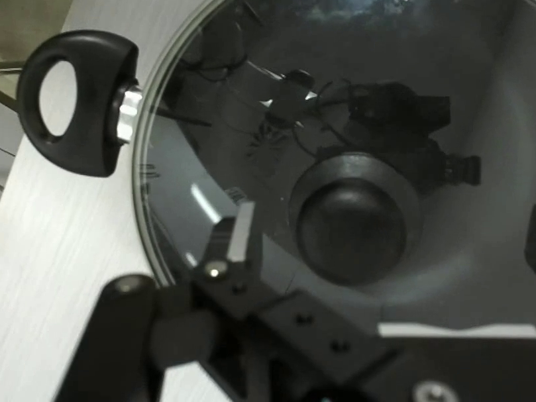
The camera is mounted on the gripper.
[request] What's the camera's distance to the stubby black wall-side handle at pixel <102, 53>?
[reply] 0.257 m.
[request] Width of the stubby black wall-side handle at pixel <102, 53> please.
[reply] 0.054 m.
[request] Estimate how far from the lens the lid is.
[reply] 0.239 m.
[request] How much length does the stubby black wall-side handle at pixel <102, 53> have?
[reply] 0.079 m.
